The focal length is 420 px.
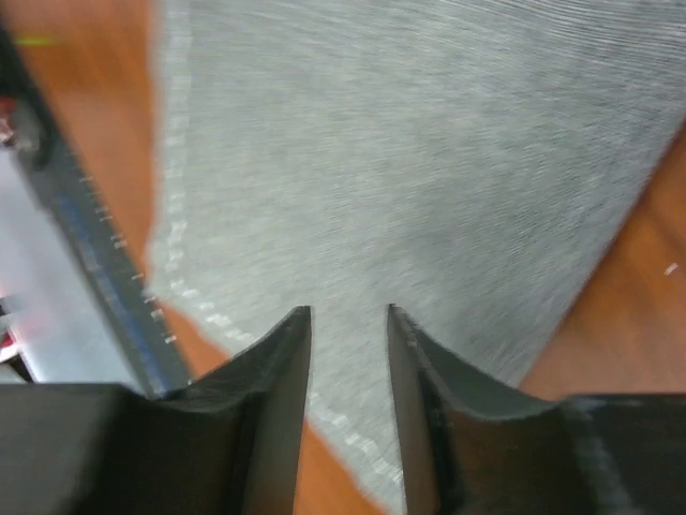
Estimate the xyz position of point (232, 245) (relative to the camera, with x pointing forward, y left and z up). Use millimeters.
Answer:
(258, 73, 12)

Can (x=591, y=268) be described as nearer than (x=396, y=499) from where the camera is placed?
Yes

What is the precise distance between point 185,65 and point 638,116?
21.7cm

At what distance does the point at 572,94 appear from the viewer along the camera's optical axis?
0.13m

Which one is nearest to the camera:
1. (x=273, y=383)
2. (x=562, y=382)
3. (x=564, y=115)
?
(x=273, y=383)

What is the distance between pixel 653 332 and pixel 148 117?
29.0cm

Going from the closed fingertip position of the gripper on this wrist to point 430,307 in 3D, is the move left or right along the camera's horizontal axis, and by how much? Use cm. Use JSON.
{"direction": "right", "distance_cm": 3.5}

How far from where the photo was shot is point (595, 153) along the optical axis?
128 mm

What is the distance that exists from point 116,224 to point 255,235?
0.594ft

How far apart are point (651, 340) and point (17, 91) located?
1.632 feet

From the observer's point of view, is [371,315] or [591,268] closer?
[591,268]

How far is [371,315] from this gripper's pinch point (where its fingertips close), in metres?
0.06

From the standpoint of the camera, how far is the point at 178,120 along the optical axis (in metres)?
0.25

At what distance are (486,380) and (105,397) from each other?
71 mm

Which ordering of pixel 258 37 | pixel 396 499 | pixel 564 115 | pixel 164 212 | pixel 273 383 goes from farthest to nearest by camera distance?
pixel 164 212, pixel 396 499, pixel 258 37, pixel 564 115, pixel 273 383

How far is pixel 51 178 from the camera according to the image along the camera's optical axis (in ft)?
1.30

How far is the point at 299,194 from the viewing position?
0.685 ft

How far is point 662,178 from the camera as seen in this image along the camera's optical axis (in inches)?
4.70

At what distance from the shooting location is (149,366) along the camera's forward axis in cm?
39.3

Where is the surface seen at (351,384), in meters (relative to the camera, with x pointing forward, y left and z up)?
(0.231, 0.000, -0.066)

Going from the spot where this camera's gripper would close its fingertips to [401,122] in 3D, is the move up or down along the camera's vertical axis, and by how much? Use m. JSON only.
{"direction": "up", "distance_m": 0.073}

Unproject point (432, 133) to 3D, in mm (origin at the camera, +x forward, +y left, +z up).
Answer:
(158, -30, 49)

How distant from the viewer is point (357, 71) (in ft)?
0.55

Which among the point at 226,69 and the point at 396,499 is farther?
the point at 396,499

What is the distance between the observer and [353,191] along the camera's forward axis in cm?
18.8

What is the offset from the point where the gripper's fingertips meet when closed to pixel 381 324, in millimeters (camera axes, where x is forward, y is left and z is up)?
(54, -16, -11)

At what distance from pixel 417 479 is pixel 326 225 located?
0.14 m
